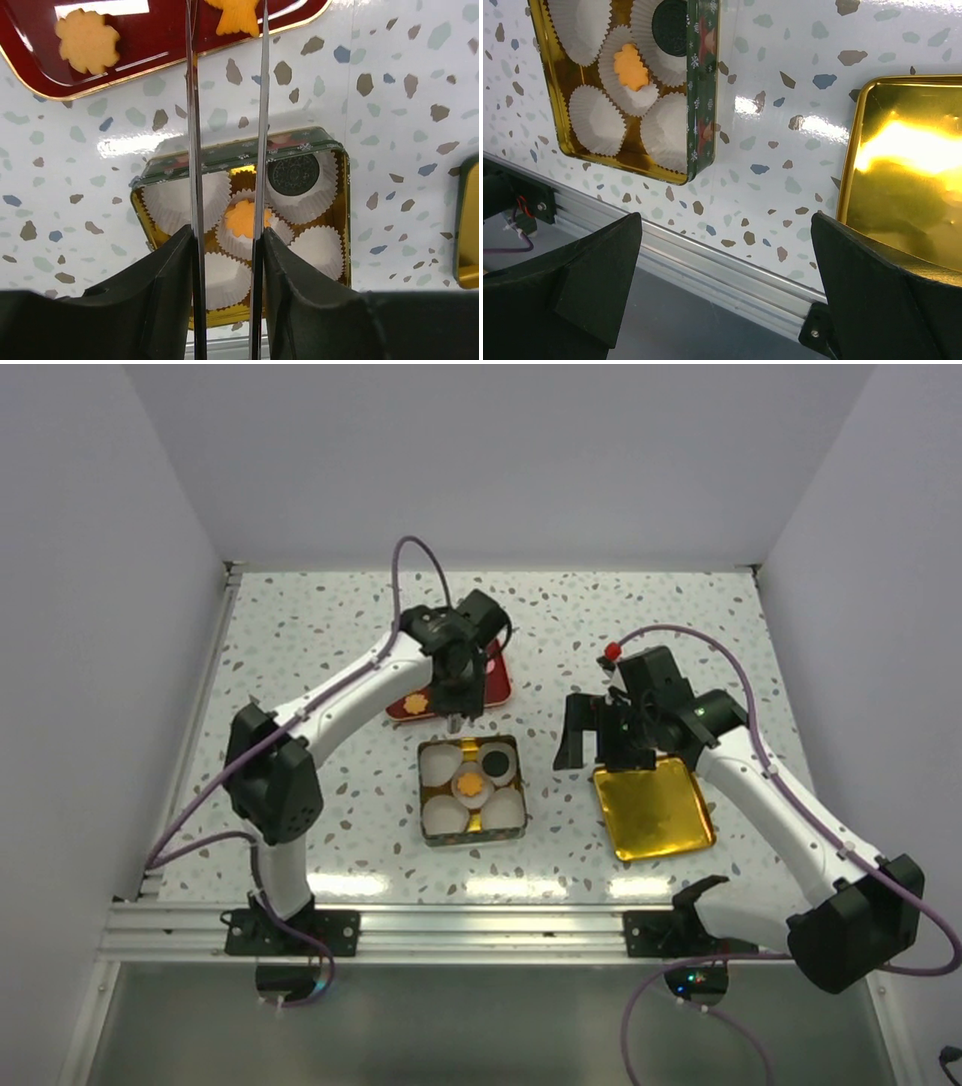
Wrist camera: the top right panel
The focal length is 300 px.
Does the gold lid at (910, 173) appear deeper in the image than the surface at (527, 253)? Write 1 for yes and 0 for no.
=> 0
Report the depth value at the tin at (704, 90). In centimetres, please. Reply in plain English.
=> The depth of the tin at (704, 90) is 26.0 cm.
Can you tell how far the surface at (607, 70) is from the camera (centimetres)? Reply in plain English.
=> The surface at (607, 70) lies at roughly 29.1 cm from the camera.
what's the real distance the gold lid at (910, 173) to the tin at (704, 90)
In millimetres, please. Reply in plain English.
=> A straight line from the gold lid at (910, 173) to the tin at (704, 90) would be 188 mm long.
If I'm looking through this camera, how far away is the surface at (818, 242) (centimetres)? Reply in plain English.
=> The surface at (818, 242) sits 13.8 cm from the camera.
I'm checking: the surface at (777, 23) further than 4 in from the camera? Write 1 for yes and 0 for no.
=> 1
